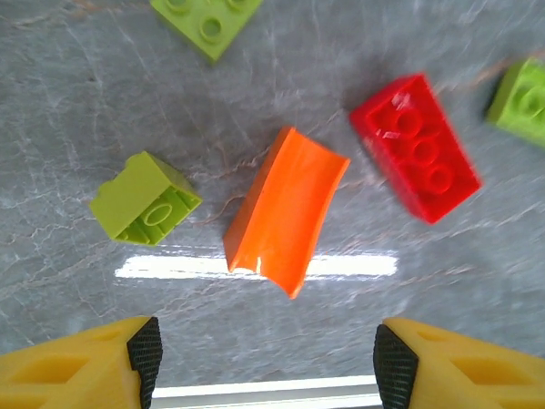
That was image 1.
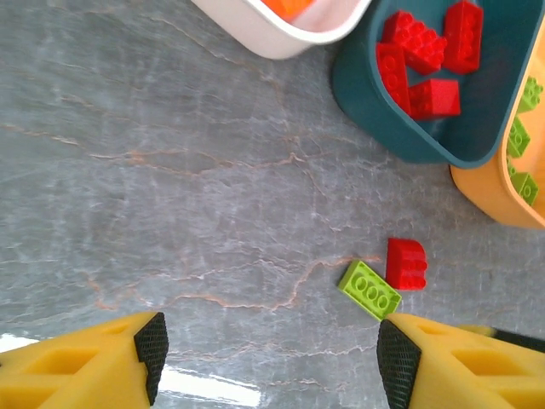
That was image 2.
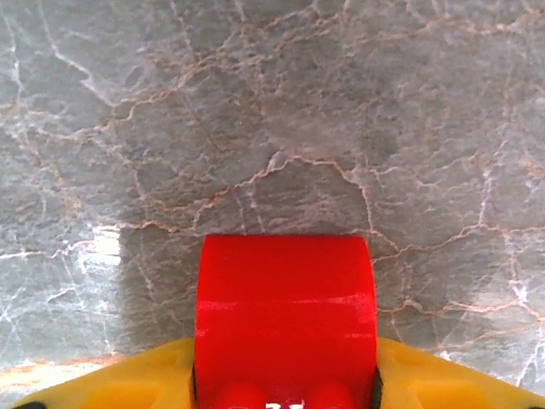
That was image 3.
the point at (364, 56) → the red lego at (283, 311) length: 4.6 cm
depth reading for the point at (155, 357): 8.0 cm
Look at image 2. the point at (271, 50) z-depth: 25.0 cm
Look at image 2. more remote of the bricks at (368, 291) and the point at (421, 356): the bricks at (368, 291)
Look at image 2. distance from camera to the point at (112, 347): 6.9 cm
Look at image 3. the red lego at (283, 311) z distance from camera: 7.2 cm
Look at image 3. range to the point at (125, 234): 8.3 cm
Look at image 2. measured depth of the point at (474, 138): 31.1 cm
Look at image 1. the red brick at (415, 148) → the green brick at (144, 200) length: 12.0 cm
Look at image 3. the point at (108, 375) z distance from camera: 7.2 cm
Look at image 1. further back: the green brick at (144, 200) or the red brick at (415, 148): the red brick
